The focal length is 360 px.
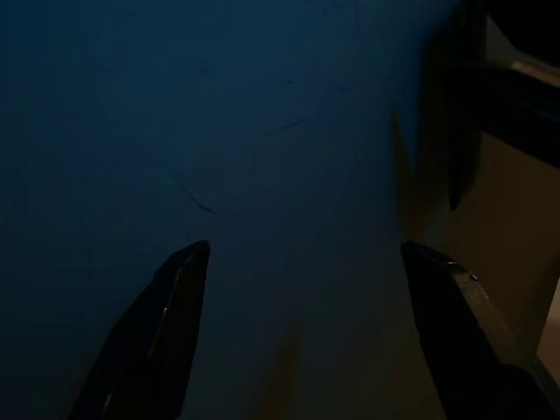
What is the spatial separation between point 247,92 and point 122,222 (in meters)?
0.06

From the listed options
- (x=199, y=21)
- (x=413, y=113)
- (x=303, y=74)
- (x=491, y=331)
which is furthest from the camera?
(x=413, y=113)

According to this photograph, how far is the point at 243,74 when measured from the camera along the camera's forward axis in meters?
0.12

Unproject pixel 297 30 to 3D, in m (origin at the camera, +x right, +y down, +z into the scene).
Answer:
(0.005, -0.063, 0.125)

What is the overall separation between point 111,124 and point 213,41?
1.53 inches

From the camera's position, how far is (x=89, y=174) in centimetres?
9.3

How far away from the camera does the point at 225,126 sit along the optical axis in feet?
0.38

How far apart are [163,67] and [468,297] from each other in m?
0.10

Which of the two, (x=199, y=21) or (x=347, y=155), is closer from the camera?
(x=199, y=21)

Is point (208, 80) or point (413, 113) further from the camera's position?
point (413, 113)

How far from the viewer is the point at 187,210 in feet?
0.37

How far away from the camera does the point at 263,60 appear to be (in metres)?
0.12

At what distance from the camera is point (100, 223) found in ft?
0.32

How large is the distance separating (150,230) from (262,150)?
4.7 cm

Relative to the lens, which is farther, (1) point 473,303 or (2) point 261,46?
(2) point 261,46

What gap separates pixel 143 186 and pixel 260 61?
56 millimetres

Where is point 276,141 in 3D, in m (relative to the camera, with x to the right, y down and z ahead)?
(-0.003, -0.025, 0.130)

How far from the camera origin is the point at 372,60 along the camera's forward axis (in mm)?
152

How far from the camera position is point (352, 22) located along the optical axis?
0.14 m

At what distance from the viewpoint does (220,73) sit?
109 millimetres

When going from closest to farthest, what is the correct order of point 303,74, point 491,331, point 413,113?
1. point 491,331
2. point 303,74
3. point 413,113

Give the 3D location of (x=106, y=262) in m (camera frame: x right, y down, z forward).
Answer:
(-0.050, 0.015, 0.100)

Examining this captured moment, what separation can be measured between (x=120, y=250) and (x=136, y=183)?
0.79 inches
